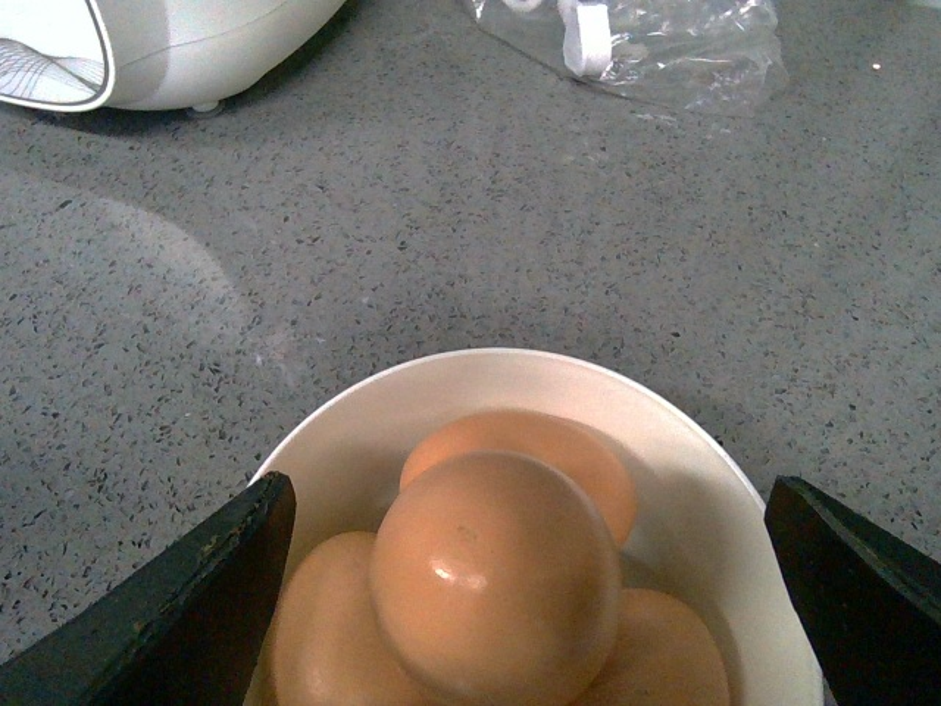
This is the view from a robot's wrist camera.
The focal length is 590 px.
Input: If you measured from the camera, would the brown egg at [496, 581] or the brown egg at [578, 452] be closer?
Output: the brown egg at [496, 581]
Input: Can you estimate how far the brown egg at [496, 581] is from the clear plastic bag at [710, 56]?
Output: approx. 292 mm
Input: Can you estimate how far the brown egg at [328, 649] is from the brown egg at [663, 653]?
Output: approx. 65 mm
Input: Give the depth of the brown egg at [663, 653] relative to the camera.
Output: approx. 113 mm
